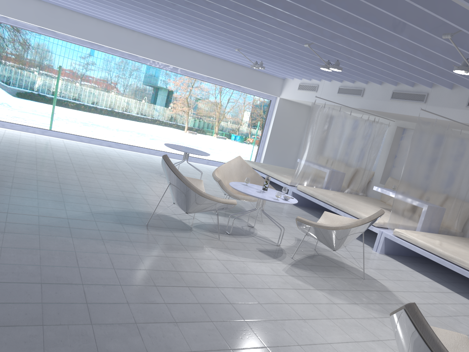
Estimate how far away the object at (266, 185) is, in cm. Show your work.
Endpoints: (268, 175), (264, 192)
Real size ≈ 20.1 cm
Size in the image = √((268 − 264)² + (192 − 175)²) = 17 px
Focal length ≈ 410 px
Depth = focal length × real size / size in the image = 410 × 20.1 / 17 = 484.8 cm
